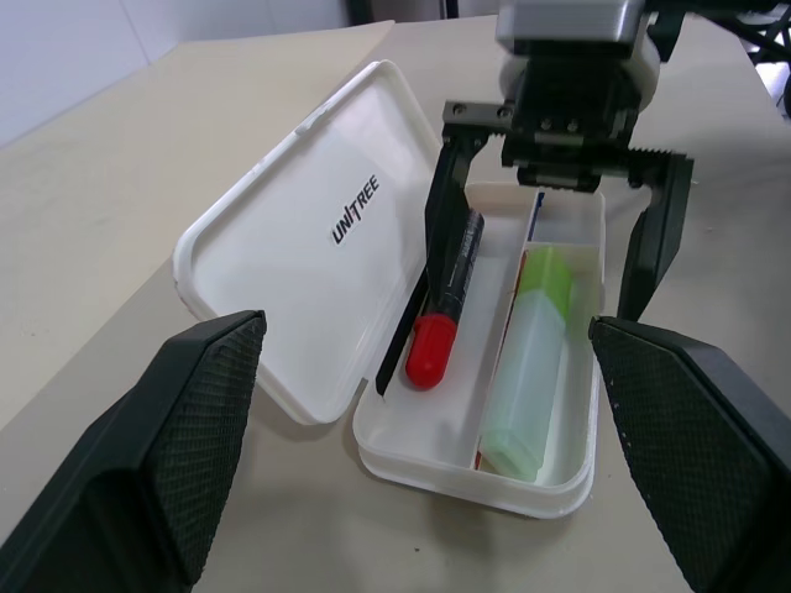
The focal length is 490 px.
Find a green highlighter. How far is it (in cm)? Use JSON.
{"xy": [527, 366], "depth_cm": 19.6}
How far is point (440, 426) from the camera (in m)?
0.194
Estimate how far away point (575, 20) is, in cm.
14.3
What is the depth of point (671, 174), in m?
0.185
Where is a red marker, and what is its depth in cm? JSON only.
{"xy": [441, 304], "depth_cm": 22.7}
